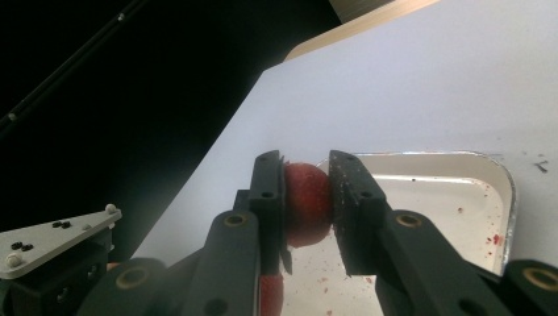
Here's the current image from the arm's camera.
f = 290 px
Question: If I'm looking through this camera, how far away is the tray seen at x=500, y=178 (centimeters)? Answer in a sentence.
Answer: The tray seen at x=500, y=178 sits 15.1 centimetres from the camera.

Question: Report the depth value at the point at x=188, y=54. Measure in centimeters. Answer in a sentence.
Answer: Seen from the camera, the point at x=188, y=54 lies at a depth of 107.6 centimetres.

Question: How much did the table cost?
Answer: I can't tell from the photo.

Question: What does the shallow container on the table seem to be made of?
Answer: It looks like it is made of thin metal, perhaps foil.

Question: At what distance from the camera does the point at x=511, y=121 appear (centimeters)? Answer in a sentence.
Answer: The point at x=511, y=121 has a depth from the camera of 18.1 centimetres.

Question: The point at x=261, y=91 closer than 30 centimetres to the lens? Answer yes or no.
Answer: No.

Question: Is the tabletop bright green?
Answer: No, it's white or pale grey.

